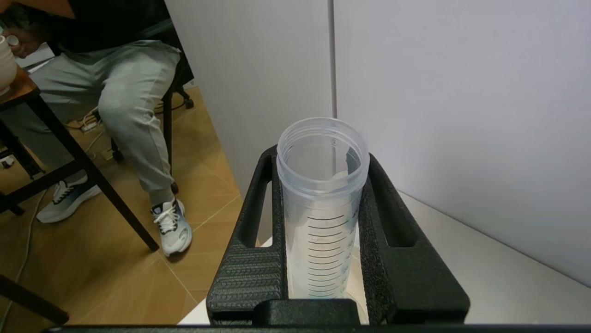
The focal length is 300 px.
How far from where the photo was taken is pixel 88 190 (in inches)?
60.72

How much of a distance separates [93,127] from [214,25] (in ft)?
6.964

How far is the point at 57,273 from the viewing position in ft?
4.062

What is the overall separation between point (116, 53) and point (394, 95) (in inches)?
47.86

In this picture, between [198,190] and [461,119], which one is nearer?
[461,119]

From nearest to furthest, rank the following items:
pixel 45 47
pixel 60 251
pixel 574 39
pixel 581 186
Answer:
1. pixel 574 39
2. pixel 581 186
3. pixel 60 251
4. pixel 45 47

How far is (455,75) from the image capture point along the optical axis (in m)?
0.214

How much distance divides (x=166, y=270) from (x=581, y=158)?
49.39 inches

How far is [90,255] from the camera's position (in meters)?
1.277

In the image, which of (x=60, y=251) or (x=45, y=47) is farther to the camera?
(x=45, y=47)

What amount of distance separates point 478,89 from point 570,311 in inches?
7.23

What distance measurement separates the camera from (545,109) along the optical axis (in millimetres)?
186

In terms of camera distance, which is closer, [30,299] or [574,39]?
[574,39]

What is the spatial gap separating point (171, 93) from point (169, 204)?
0.494 metres

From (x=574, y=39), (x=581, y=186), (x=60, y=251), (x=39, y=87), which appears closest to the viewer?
(x=574, y=39)

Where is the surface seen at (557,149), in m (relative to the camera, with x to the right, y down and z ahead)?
(0.175, -0.010, 0.195)

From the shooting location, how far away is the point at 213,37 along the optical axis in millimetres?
470

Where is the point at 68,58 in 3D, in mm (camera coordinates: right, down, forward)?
(-919, -431, 1210)

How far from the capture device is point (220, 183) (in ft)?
4.862

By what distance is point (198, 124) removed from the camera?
1897 mm

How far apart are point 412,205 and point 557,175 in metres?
0.134

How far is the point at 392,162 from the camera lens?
314 mm

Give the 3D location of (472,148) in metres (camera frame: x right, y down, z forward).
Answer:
(0.144, -0.013, 0.238)
